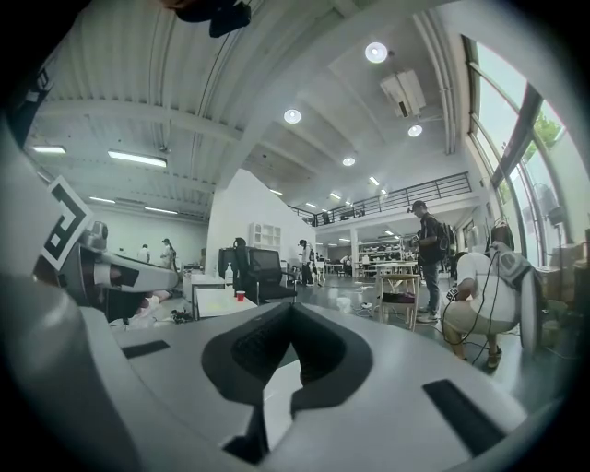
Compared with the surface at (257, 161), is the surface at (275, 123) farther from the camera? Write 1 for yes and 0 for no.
0
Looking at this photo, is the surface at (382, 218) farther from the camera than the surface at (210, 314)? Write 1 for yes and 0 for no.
1
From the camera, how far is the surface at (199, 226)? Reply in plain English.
Seen from the camera, the surface at (199, 226) lies at a depth of 15.1 ft.
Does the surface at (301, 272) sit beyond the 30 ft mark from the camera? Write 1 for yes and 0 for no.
0
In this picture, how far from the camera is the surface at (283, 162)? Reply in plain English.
The distance from the camera to the surface at (283, 162) is 21.4 ft.
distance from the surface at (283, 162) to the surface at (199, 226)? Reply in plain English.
The straight-line distance between the surface at (283, 162) and the surface at (199, 226) is 15.8 ft.
